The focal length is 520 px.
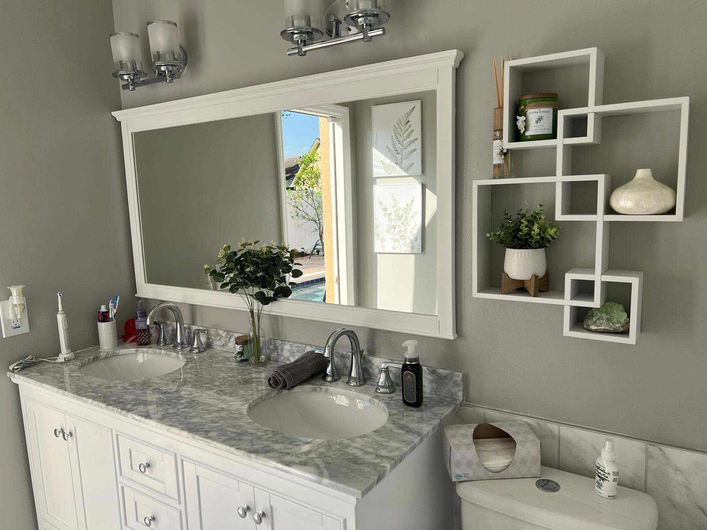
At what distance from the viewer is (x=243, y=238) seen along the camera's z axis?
6.52ft

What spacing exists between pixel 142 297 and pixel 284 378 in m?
1.12

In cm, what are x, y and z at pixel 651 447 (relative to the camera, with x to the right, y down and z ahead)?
(76, 47, 132)

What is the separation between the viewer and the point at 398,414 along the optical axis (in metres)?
1.48

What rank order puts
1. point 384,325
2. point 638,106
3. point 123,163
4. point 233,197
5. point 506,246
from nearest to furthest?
point 638,106 → point 506,246 → point 384,325 → point 233,197 → point 123,163

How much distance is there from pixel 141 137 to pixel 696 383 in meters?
2.20

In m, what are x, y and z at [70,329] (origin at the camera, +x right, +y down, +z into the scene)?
(-1.21, 0.27, 2.20)

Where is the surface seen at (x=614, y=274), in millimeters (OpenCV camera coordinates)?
(639, 22, 1263)

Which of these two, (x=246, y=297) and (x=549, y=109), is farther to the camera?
(x=246, y=297)

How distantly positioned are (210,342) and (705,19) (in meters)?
1.94

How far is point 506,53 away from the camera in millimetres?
1396

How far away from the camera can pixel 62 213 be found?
214 centimetres

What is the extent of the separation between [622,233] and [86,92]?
2.15 m

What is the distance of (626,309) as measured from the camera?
132 centimetres

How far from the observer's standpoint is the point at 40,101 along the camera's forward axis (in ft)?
6.75

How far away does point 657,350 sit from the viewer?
130 cm

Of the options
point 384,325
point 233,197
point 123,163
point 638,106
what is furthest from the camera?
point 123,163

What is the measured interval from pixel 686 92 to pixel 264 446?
1.33 m

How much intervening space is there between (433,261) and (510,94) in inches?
20.3

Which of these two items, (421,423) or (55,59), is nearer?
(421,423)

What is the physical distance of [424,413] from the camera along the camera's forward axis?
1.49m

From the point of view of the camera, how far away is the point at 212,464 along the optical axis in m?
1.43
